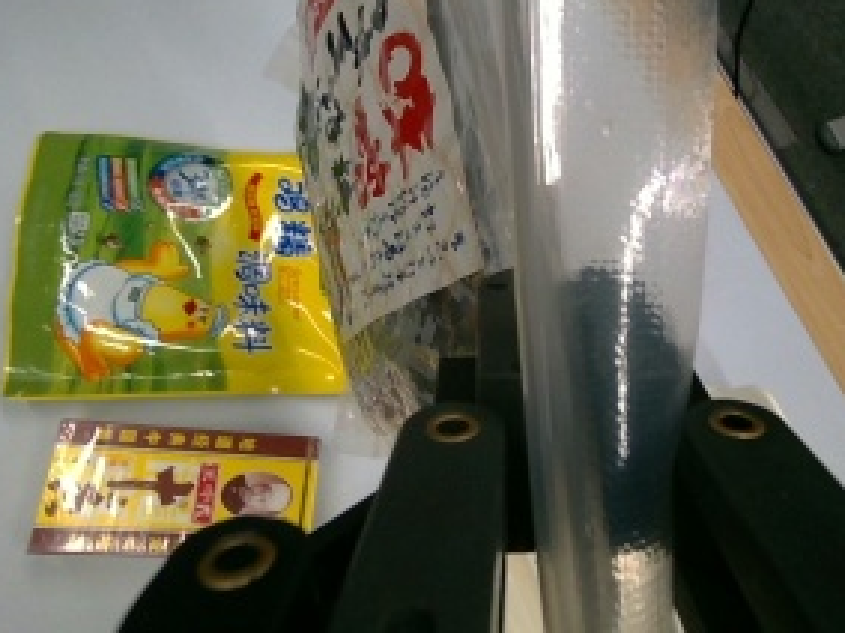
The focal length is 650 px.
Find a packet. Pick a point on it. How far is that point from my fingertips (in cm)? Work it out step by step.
Where the fingertips would meet: at (548, 312), depth ≈ 11.2 cm
Packet: at (171, 300), depth ≈ 33.4 cm
Forward = object depth − fingertip depth = 33.4 − 11.2 = 22.2 cm
Right of the fingertips ≈ -17.7 cm
Down from the fingertips ≈ 0.6 cm
Straight-line distance = √(forward² + right² + down²) = √(22.2² + (-17.7)² + 0.6²) = 28.4 cm
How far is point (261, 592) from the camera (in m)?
0.052
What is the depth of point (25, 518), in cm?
30.7
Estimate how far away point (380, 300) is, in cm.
15.6
